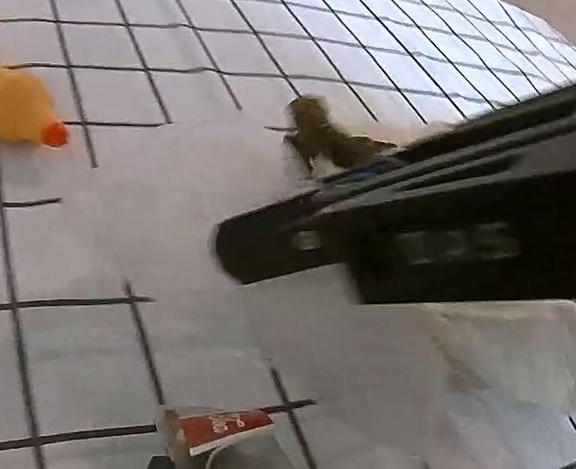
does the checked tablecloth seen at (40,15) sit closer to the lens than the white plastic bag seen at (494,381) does no
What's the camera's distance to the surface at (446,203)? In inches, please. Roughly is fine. about 4in
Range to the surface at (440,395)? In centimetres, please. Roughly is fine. about 23cm
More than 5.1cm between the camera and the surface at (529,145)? yes
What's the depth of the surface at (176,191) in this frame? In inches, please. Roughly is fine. about 10in
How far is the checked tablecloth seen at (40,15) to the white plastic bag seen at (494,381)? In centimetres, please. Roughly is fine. about 29cm
